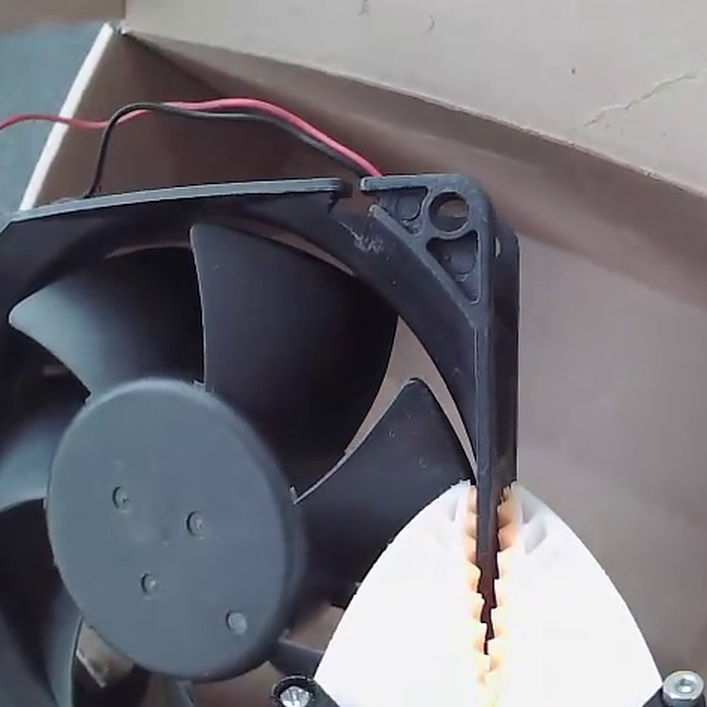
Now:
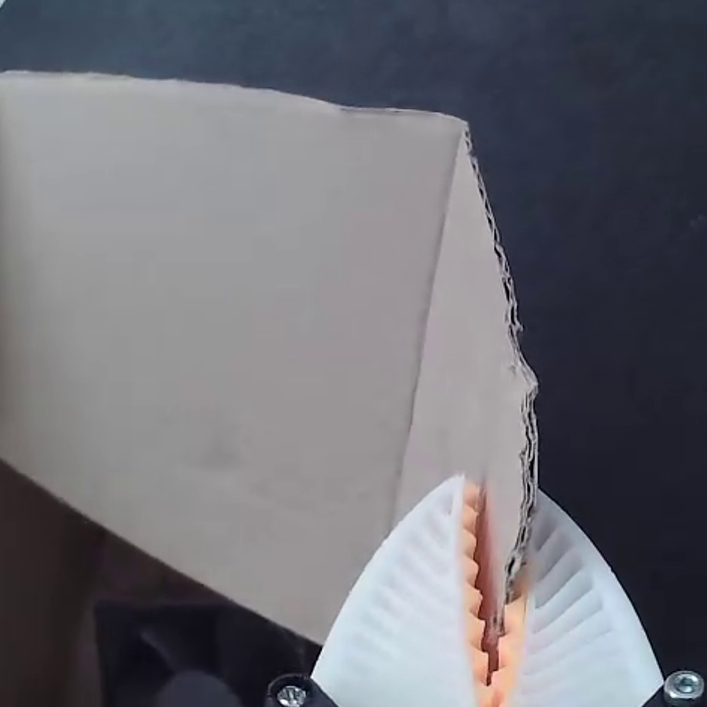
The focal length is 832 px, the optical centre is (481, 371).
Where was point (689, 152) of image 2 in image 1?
out of view
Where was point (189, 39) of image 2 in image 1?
out of view
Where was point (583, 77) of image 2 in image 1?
out of view
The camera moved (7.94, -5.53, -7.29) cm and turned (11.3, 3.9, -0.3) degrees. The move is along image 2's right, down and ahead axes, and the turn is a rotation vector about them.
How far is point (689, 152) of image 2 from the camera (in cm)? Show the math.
Match in image 1: out of view, so can't triangulate
Estimated depth ≈ 30.6 cm
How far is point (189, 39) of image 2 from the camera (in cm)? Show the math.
Match in image 1: out of view, so can't triangulate
Estimated depth ≈ 40.1 cm
